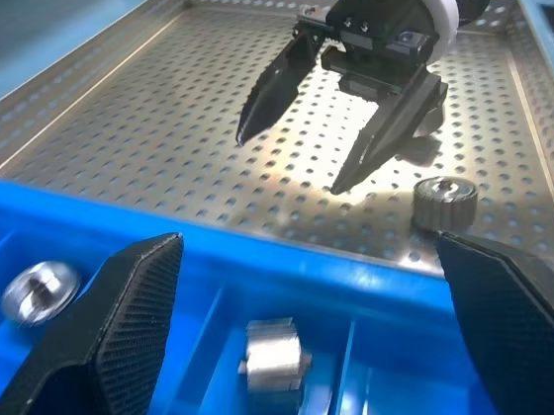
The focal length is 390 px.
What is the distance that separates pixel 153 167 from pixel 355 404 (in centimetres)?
21.0

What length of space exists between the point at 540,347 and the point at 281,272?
0.094m

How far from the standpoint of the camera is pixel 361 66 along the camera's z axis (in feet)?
0.689

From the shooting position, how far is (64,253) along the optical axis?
181mm

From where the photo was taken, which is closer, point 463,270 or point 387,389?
point 463,270

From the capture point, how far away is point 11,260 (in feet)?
0.597

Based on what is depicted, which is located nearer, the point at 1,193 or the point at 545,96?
the point at 1,193

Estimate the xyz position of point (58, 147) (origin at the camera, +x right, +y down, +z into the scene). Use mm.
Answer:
(-174, -48, 303)

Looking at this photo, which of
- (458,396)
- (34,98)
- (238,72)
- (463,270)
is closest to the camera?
(463,270)

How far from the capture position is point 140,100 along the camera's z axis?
1.154 feet

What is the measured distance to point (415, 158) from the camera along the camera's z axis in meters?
0.293

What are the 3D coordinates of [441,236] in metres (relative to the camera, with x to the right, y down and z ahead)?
(0.043, 0.008, 0.102)

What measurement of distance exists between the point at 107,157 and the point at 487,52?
15.48 inches

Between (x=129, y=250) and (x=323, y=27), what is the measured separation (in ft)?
0.571

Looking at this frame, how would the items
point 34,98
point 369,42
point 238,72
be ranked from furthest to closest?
point 238,72
point 34,98
point 369,42

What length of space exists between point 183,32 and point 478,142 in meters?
0.348

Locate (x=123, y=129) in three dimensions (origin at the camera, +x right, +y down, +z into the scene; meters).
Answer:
(-0.128, -0.065, 0.319)

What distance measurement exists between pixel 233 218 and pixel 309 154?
0.085m

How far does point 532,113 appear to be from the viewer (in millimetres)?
325

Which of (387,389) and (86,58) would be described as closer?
(387,389)

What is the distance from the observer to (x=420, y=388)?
0.511ft

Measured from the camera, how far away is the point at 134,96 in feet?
1.168

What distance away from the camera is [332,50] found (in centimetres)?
22.4
